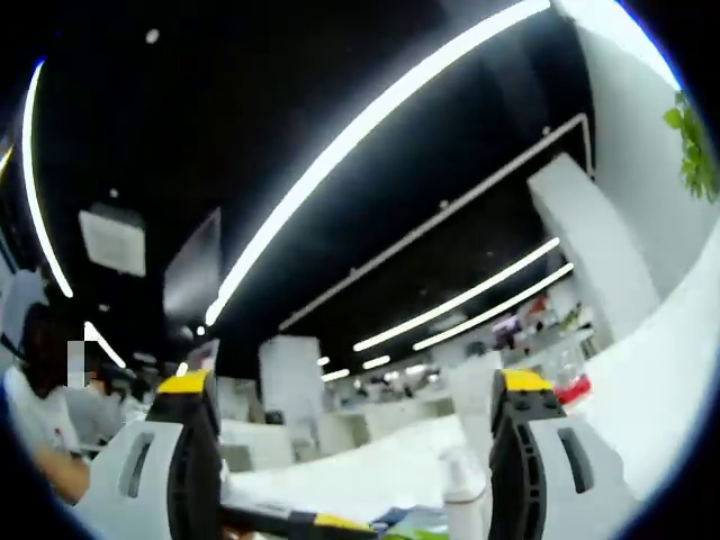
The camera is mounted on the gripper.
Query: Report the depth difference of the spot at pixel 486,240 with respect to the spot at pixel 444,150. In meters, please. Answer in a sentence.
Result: How much farther the spot at pixel 486,240 is than the spot at pixel 444,150 from the camera: 1.2 meters.
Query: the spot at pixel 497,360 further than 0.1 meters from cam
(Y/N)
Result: Y
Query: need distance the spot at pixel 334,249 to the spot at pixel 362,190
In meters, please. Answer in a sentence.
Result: Going straight from the spot at pixel 334,249 to the spot at pixel 362,190 covers 0.9 meters.
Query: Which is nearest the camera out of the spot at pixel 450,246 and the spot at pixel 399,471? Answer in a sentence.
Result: Measured from the camera, the closer of the spot at pixel 450,246 and the spot at pixel 399,471 is the spot at pixel 399,471.
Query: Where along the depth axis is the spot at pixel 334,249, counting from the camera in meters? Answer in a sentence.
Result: The scene depth at the spot at pixel 334,249 is 3.1 meters.
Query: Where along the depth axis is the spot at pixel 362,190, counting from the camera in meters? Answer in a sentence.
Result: The distance from the camera to the spot at pixel 362,190 is 2.5 meters.
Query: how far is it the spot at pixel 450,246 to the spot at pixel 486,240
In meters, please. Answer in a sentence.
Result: The spot at pixel 486,240 lies at a distance from the spot at pixel 450,246 of about 0.7 meters.
